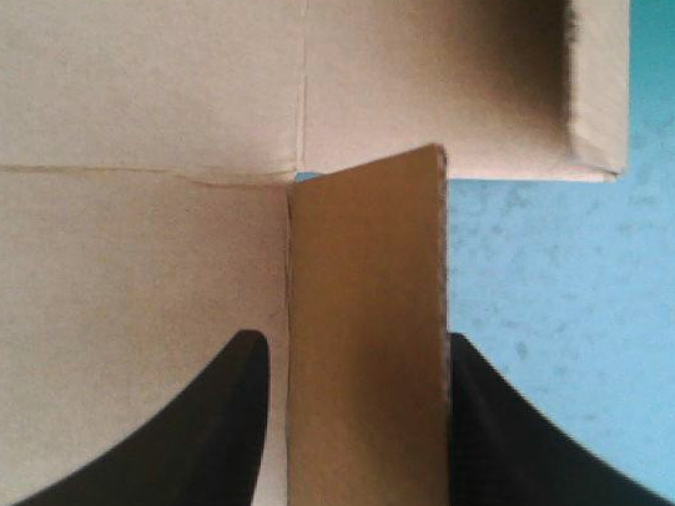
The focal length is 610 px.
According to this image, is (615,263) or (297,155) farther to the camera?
(615,263)

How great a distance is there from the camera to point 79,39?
0.498ft

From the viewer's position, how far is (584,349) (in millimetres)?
203

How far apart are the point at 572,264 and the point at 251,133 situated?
0.110 m

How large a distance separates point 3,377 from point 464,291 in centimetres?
12.7

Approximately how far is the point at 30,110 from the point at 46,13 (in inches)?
0.95

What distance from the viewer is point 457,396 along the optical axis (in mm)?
101

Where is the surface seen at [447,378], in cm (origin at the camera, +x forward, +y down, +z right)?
(10.1, 2.0, 1.8)

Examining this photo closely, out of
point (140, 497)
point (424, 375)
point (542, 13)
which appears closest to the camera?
point (140, 497)

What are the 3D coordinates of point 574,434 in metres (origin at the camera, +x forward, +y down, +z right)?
(0.207, 0.059, 0.078)

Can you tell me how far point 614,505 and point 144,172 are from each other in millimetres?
130

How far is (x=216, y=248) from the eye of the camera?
0.546 feet

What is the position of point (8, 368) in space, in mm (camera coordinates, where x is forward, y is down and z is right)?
(157, 28, -82)

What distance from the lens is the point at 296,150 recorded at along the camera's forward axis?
0.554 feet

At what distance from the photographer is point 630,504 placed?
0.069m

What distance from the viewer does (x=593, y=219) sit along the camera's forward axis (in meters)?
0.197

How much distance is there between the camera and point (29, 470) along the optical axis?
16.2 centimetres

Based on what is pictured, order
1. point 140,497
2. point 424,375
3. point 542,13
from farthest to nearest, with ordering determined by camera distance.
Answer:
point 542,13
point 424,375
point 140,497

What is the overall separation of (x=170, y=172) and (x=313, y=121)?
0.135 feet

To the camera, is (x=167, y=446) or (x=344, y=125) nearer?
(x=167, y=446)

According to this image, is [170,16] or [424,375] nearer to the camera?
[424,375]

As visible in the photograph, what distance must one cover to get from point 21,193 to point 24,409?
54 mm

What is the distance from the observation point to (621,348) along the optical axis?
0.678ft
